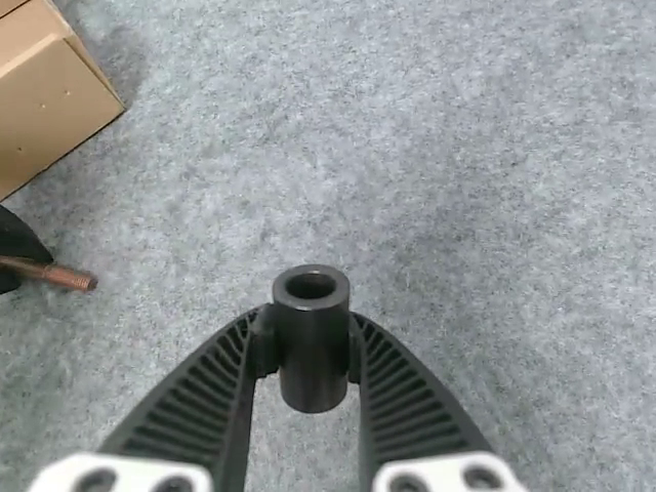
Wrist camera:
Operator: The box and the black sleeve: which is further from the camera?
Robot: The box
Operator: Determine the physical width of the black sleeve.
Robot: 1.0 in
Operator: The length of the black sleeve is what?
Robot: 1.6 in
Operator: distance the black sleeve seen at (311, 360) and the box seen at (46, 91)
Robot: 10.4 in
